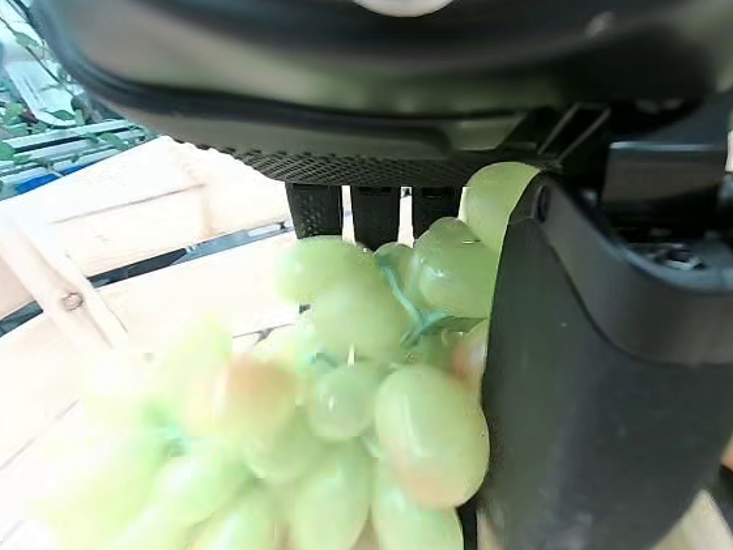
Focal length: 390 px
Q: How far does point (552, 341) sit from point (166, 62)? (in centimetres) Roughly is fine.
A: 7
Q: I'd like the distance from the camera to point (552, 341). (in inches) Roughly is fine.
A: 2
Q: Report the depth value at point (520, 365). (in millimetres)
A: 66
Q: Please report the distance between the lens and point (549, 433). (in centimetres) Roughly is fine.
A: 6
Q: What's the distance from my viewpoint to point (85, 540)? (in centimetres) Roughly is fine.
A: 9
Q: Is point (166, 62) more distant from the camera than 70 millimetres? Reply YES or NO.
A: NO
